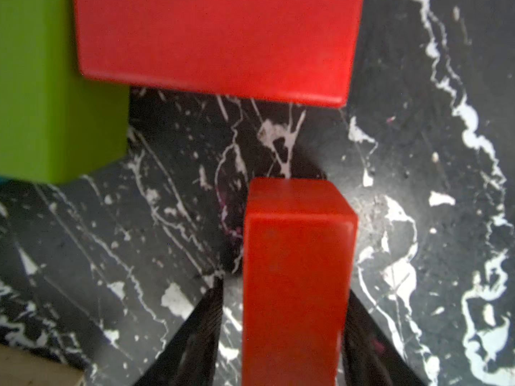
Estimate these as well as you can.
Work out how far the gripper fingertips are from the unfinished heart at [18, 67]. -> Something like 9.8 centimetres.
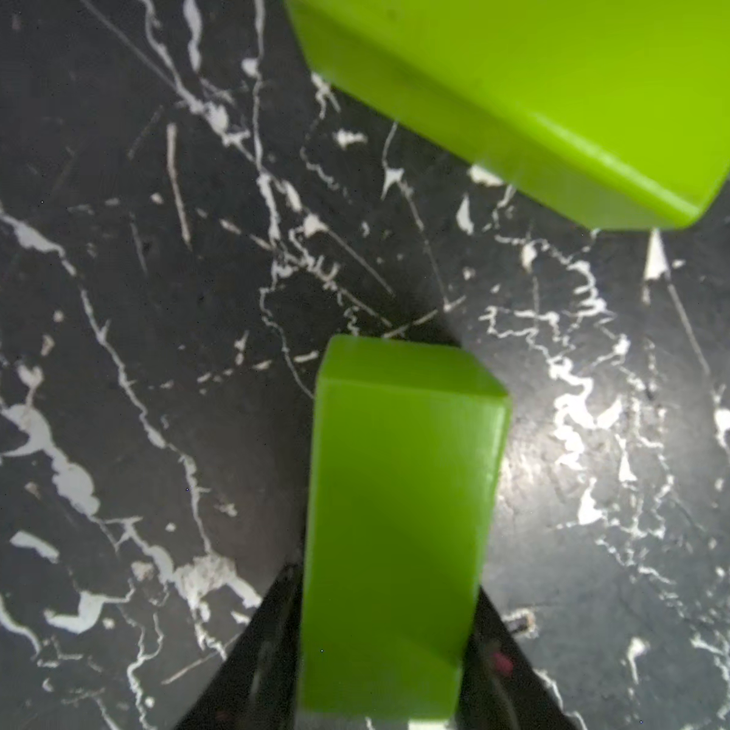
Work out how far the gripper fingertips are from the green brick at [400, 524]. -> Something like 3.7 centimetres.
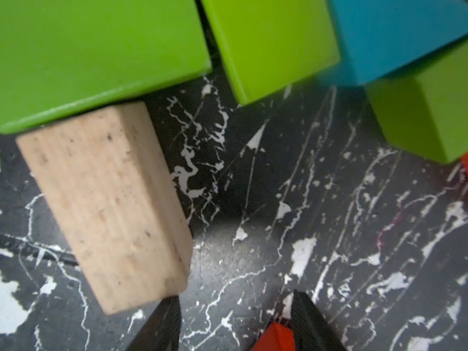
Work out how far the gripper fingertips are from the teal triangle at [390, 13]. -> Something like 10.0 centimetres.
